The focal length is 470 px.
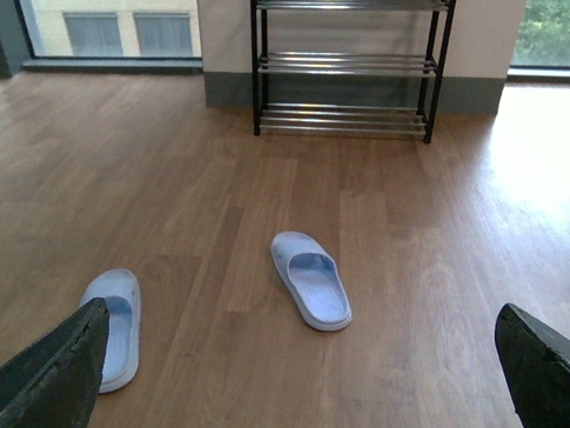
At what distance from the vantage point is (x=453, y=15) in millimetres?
1289

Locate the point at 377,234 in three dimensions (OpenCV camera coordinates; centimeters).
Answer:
(19.4, 4.3, 99.5)

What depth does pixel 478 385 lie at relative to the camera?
69.3 centimetres

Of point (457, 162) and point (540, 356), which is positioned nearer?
point (540, 356)

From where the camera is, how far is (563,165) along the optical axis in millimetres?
1263

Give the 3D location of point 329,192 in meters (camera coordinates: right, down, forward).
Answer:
(0.107, -0.053, 1.136)

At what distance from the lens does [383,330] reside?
0.774 meters

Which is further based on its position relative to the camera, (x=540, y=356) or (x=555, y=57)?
(x=555, y=57)

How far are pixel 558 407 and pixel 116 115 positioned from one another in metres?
1.605

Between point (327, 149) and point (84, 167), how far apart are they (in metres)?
0.667

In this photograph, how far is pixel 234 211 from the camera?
106.1 cm

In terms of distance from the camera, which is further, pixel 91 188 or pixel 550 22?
pixel 550 22

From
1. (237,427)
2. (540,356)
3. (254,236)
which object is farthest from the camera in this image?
(254,236)

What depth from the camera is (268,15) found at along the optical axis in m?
1.404

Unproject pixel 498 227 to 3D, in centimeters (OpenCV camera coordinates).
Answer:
(46.1, 2.9, 102.6)

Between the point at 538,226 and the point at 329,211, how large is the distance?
0.450 m

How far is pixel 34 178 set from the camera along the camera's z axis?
1.180 m

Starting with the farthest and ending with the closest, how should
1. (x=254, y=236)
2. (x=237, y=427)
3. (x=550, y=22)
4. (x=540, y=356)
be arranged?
(x=550, y=22) > (x=254, y=236) > (x=237, y=427) > (x=540, y=356)

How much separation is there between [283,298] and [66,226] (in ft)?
1.718

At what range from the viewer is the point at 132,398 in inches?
26.01

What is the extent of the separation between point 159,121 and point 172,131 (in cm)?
9.3

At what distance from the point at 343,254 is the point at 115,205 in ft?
1.769

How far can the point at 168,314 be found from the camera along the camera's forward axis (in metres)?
0.797
